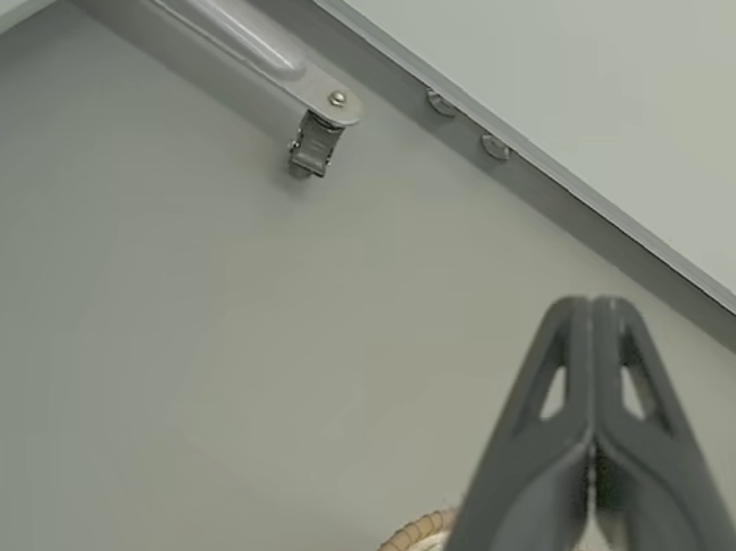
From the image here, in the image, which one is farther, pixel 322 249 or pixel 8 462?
pixel 322 249

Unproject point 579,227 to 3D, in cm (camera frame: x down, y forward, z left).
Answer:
(-5.5, 83.7, -23.4)

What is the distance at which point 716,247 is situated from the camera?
74.0 centimetres

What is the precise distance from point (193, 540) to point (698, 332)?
58.2 cm

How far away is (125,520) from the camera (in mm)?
506

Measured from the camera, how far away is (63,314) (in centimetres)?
56.1

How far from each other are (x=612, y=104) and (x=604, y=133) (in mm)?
32

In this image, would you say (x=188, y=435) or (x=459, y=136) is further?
(x=459, y=136)

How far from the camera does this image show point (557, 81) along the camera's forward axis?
2.273ft

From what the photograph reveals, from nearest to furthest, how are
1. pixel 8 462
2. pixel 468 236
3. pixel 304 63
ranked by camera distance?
pixel 8 462
pixel 304 63
pixel 468 236

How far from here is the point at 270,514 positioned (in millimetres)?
539

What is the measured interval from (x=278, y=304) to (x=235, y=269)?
0.134 feet

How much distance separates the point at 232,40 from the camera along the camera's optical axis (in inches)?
25.38

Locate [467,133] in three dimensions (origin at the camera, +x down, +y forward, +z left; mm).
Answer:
(-156, 841, -109)

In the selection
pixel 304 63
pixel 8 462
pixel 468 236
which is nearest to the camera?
pixel 8 462

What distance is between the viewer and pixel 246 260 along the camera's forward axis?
638 mm

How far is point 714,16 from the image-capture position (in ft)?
1.950

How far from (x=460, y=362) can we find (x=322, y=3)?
1.164 feet

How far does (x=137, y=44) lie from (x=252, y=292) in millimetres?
246

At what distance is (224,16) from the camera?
63.9 centimetres

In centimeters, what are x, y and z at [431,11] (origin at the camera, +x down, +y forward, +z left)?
(-23.8, 70.1, -5.8)

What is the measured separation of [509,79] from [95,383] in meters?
0.426

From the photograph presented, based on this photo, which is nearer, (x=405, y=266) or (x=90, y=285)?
(x=90, y=285)
